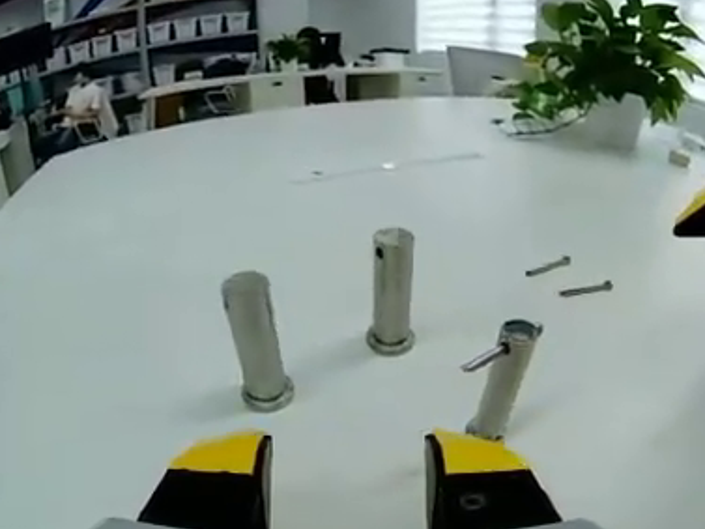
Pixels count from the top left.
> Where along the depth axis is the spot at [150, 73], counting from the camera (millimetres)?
It's 4178 millimetres away.
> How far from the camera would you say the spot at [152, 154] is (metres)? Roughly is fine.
Maybe 0.63 metres.
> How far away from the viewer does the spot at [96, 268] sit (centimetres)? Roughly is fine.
It's 29 centimetres away.
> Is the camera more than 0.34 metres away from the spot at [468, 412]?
no
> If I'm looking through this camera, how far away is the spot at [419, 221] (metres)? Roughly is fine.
0.35 metres or so.
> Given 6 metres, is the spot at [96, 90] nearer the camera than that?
yes
